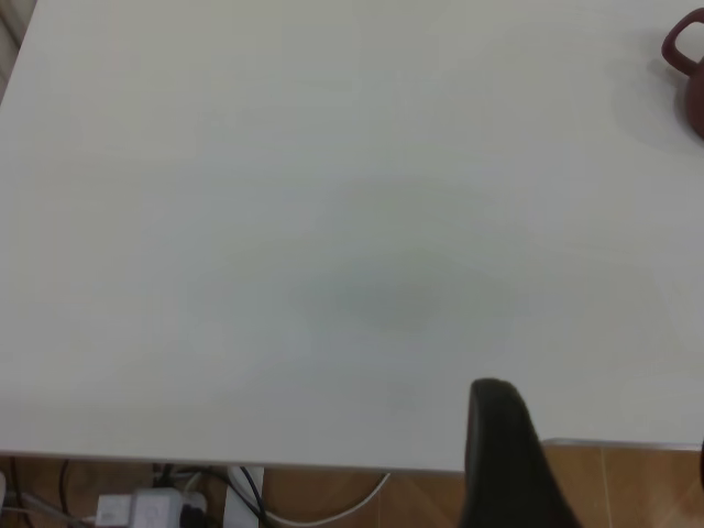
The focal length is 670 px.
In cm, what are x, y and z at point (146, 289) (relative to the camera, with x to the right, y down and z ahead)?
(-15.8, 1.3, 50.3)

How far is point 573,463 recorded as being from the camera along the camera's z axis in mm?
1209

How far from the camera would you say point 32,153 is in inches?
21.74

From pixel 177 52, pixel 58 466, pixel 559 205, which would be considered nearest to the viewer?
pixel 559 205

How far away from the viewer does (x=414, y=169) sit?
0.55m

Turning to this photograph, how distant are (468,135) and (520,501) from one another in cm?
50.4

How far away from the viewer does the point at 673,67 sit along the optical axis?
23.46 inches

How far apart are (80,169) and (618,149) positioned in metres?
0.44

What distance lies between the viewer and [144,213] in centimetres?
53.0

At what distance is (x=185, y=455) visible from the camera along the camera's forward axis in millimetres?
453

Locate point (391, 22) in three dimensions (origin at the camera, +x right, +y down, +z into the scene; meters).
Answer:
(0.029, -0.227, 0.615)

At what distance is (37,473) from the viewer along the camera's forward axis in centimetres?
121.7

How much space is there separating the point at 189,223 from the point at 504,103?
28.2cm

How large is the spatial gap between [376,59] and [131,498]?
0.80 m

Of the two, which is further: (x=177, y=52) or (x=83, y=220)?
(x=177, y=52)

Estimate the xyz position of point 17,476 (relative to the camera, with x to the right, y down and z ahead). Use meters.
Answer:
(-0.611, 0.366, 1.214)

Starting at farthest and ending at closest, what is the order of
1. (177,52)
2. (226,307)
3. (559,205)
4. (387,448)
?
(177,52) → (559,205) → (226,307) → (387,448)

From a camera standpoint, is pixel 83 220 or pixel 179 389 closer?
pixel 179 389

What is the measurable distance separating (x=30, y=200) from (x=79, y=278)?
8.3cm

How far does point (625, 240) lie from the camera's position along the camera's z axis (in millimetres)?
523

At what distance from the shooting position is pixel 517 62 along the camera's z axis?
597 mm

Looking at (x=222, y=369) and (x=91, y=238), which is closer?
(x=222, y=369)

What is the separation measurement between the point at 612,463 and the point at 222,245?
3.140 ft
